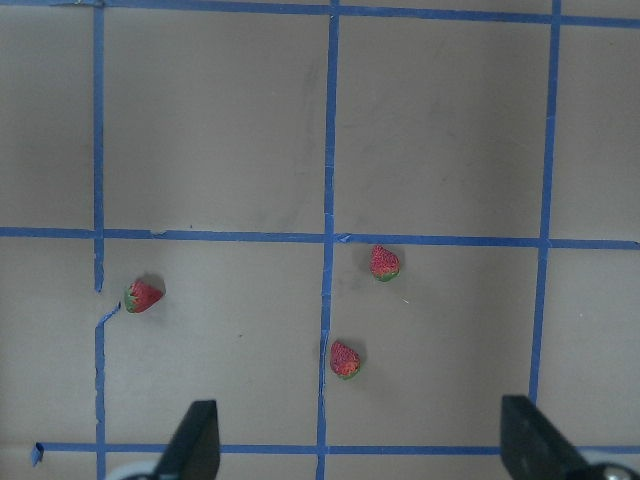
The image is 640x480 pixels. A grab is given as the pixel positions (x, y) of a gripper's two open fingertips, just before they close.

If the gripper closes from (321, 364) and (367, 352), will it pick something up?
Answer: Yes

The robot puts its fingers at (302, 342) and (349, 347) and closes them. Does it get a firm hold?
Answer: No

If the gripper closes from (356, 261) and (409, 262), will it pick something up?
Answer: Yes

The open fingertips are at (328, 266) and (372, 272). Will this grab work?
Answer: No

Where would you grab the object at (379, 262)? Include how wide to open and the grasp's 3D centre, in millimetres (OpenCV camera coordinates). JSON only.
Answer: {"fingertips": [[361, 260], [405, 265]], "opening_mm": 48, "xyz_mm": [66, 23, 498]}

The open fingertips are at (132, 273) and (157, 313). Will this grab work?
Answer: Yes

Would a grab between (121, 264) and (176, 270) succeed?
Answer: No

